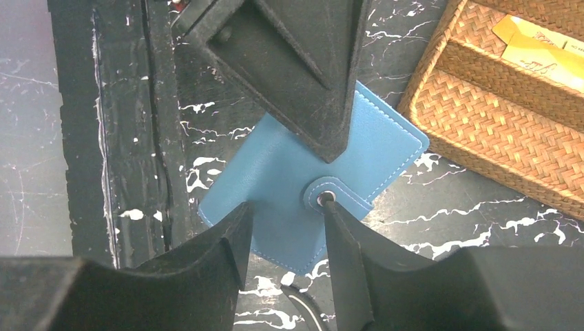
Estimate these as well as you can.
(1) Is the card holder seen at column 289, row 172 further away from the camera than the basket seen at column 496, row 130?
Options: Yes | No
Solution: No
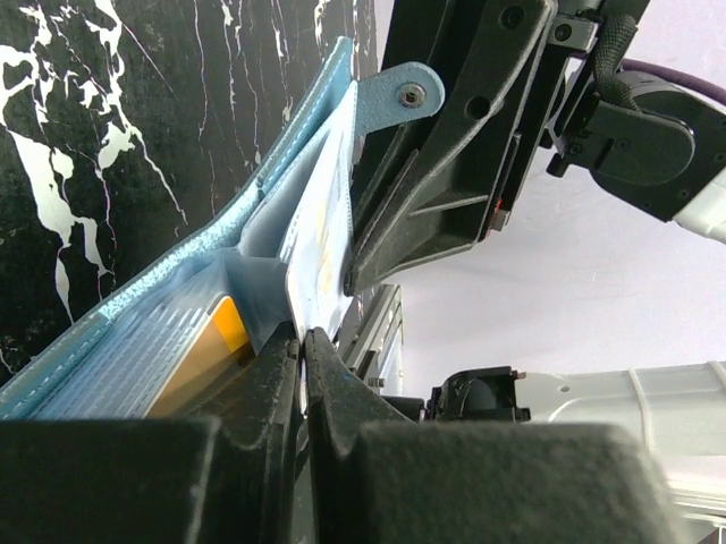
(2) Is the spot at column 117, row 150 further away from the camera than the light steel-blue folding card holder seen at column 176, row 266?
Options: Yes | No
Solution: Yes
